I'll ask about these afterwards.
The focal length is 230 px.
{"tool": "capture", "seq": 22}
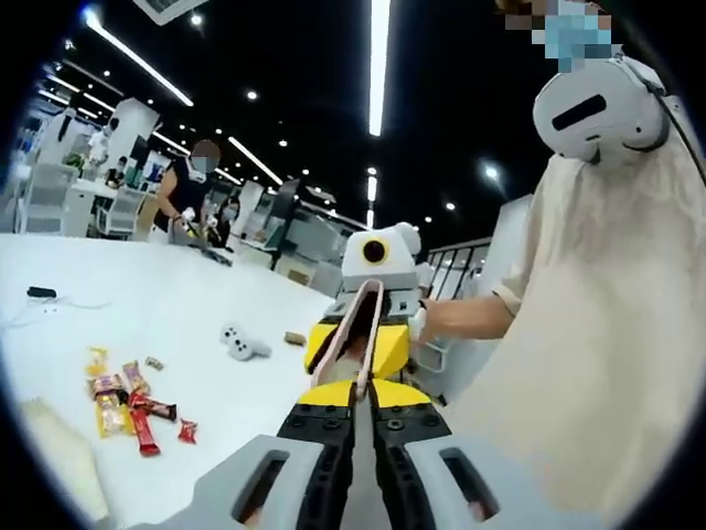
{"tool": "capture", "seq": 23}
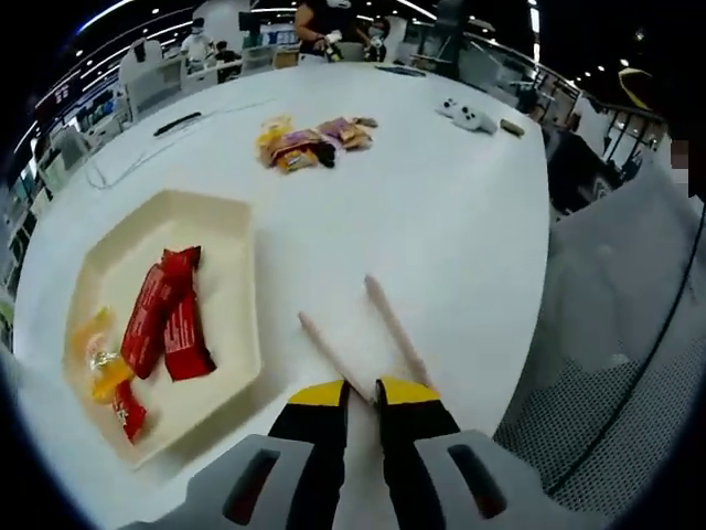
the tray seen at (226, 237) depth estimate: 0.16 meters.
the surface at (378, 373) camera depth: 0.13 meters.
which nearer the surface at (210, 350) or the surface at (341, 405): The surface at (341, 405).
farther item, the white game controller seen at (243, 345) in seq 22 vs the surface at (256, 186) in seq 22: The surface at (256, 186) in seq 22.
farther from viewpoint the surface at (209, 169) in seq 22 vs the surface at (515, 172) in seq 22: The surface at (515, 172) in seq 22.
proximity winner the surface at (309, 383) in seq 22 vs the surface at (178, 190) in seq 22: The surface at (309, 383) in seq 22.
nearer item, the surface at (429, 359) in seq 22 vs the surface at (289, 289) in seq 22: The surface at (289, 289) in seq 22.
